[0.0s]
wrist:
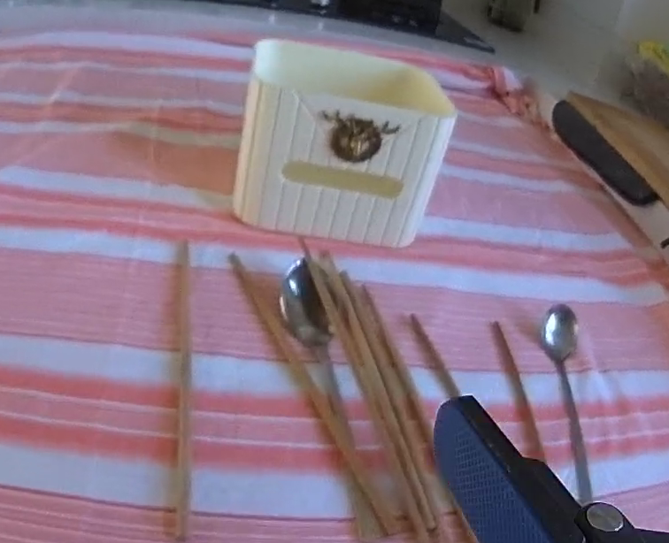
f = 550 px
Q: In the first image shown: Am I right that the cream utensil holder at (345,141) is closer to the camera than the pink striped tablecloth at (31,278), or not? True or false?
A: False
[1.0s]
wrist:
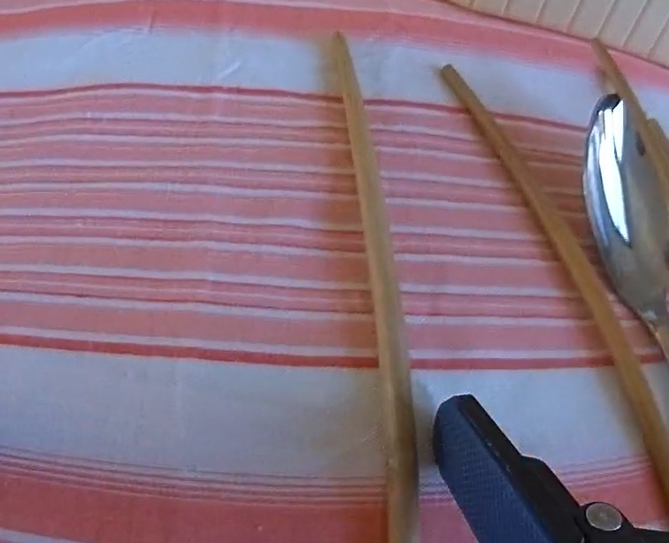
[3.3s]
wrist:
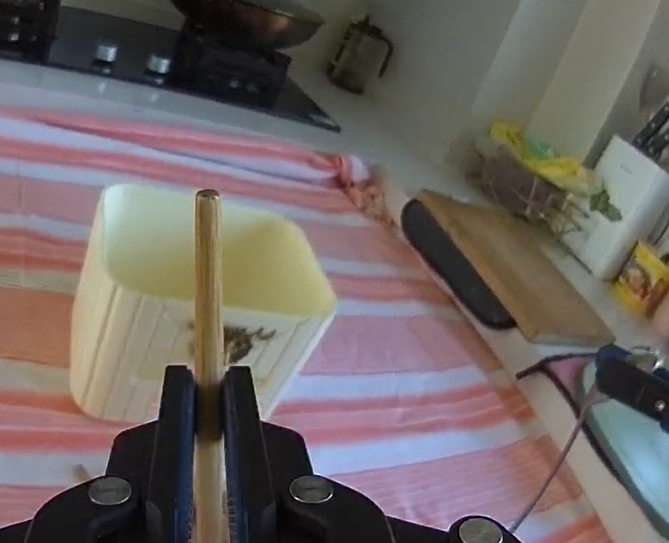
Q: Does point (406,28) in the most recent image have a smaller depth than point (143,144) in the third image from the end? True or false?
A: False
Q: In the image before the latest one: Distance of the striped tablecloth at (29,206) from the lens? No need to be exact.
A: 12 cm
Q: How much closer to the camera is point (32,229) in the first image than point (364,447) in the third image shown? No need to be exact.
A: 9 cm
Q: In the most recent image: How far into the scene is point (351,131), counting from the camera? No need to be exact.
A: 99 cm
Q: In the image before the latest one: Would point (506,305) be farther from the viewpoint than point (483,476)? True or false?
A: True
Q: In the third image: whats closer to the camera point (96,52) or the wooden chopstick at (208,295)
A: The wooden chopstick at (208,295)
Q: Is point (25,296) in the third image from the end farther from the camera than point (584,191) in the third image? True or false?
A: False
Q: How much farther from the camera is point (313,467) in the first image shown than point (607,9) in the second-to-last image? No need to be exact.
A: 10 cm
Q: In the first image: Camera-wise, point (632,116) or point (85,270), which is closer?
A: Point (85,270)
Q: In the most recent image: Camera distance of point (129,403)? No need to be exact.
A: 34 cm
